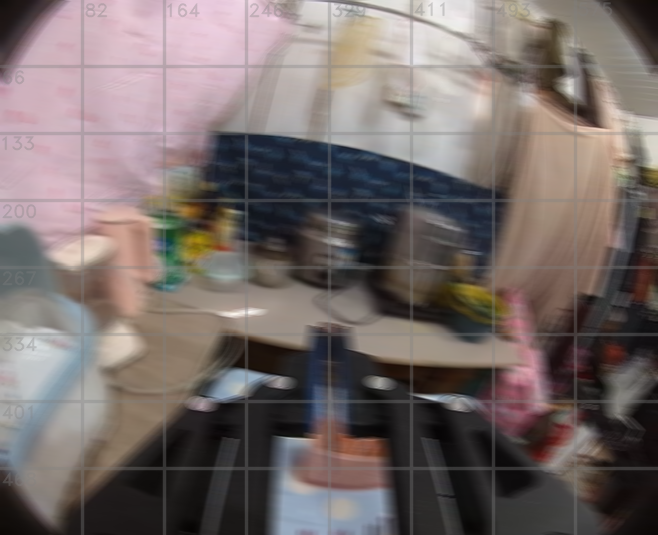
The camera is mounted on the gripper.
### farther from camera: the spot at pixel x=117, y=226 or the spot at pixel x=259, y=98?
spot at pixel x=259, y=98

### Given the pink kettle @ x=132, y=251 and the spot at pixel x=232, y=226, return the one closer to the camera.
pink kettle @ x=132, y=251

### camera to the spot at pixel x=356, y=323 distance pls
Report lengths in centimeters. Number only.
78.2

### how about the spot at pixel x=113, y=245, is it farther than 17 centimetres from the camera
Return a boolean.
True

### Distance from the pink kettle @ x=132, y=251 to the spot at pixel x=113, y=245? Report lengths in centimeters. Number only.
5.4

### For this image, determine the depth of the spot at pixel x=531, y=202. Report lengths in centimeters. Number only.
91.6

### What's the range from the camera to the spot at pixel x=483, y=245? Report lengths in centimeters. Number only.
105.4

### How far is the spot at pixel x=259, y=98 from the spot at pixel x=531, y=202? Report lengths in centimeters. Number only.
140.8

